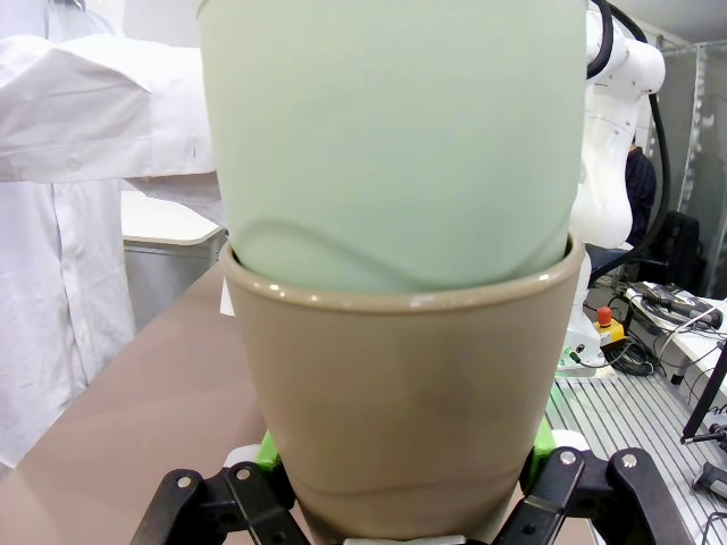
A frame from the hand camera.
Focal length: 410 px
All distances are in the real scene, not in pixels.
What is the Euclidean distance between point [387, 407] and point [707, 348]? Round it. Somewhere around 109 centimeters.
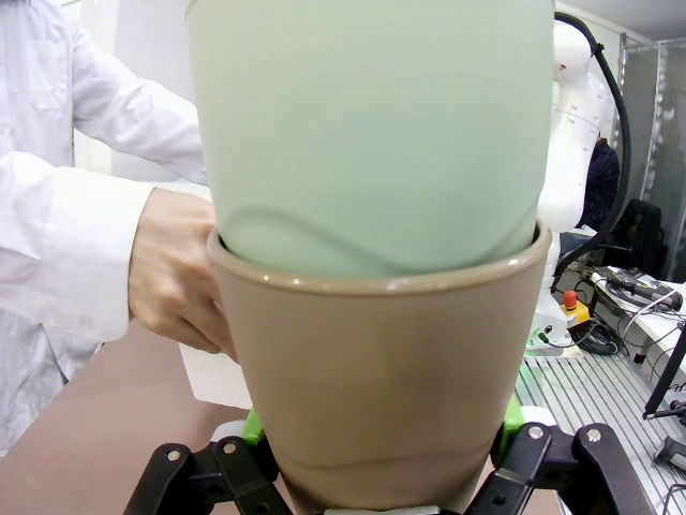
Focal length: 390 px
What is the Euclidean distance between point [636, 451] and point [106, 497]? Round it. Somewhere around 82 centimeters.
